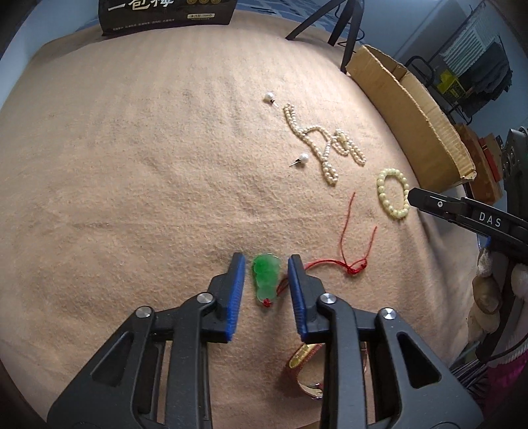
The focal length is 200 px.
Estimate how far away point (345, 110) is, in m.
0.216
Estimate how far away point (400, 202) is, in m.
0.187
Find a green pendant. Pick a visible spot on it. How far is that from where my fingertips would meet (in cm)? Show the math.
Where the fingertips would meet: at (264, 261), depth ≈ 13.1 cm
Green pendant: at (265, 278), depth ≈ 12.2 cm
Forward = object depth − fingertip depth = 12.2 − 13.1 = -0.9 cm
Right of the fingertips ≈ 0.1 cm
Down from the fingertips ≈ 0.9 cm
Straight-line distance = √(forward² + right² + down²) = √((-0.9)² + 0.1² + 0.9²) = 1.3 cm
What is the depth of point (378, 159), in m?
0.199
